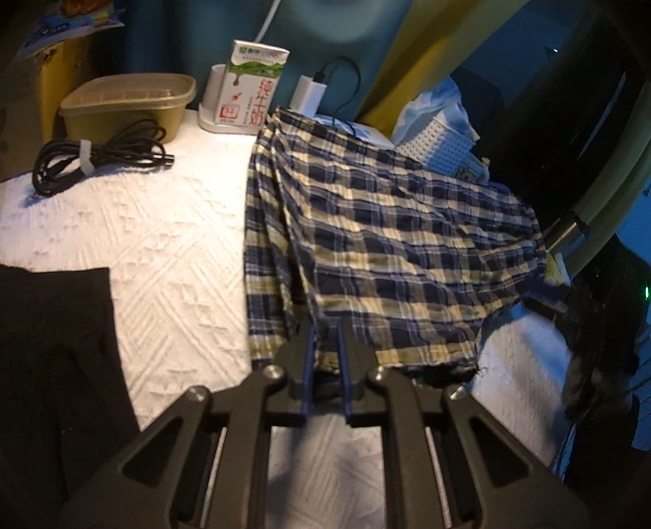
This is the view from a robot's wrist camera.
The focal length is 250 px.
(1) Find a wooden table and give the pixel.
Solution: Not in frame
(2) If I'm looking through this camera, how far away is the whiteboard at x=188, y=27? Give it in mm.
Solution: Whiteboard not found
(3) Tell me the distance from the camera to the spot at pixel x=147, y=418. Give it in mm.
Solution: 91 mm
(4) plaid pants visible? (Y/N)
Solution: Y
